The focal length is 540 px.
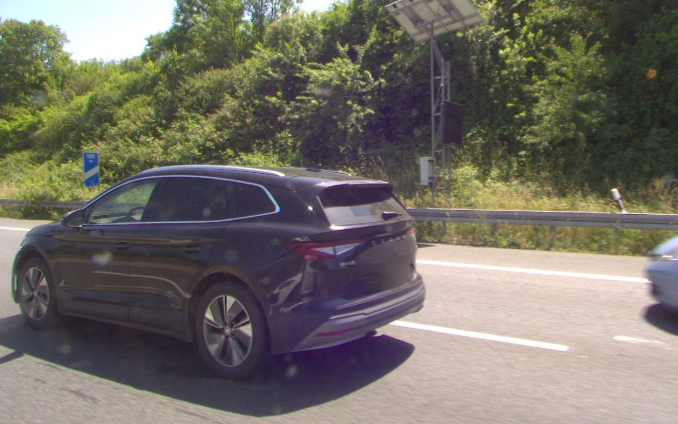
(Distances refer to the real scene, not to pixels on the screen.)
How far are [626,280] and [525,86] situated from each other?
37.0 ft

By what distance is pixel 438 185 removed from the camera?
1679 cm

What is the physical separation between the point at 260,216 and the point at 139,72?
36499 millimetres

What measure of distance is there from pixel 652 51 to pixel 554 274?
9.82 metres

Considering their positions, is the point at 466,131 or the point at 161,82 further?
the point at 161,82

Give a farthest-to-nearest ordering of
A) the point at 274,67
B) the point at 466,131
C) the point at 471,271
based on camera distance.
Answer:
the point at 274,67
the point at 466,131
the point at 471,271

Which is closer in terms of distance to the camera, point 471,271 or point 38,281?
point 38,281

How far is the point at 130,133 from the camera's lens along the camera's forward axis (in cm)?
2777

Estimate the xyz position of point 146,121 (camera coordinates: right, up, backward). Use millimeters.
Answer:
(-9883, 4480, -28113)

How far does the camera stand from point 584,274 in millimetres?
8456

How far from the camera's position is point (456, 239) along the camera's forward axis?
42.4 feet

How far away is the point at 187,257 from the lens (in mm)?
4424

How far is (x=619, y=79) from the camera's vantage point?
15706 mm

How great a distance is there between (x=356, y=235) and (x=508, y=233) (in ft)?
30.2

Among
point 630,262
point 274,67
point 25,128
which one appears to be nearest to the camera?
point 630,262

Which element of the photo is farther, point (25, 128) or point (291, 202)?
point (25, 128)

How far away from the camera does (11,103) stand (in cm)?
4159

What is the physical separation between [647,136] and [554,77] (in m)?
3.08

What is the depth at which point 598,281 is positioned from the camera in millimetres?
7848

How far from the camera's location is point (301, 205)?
3.99 meters

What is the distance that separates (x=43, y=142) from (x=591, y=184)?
109 feet

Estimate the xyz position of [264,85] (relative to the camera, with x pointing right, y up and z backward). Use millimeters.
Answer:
(-3306, 5390, -23834)

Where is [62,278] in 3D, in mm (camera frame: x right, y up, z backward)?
(-2649, -602, -5399)
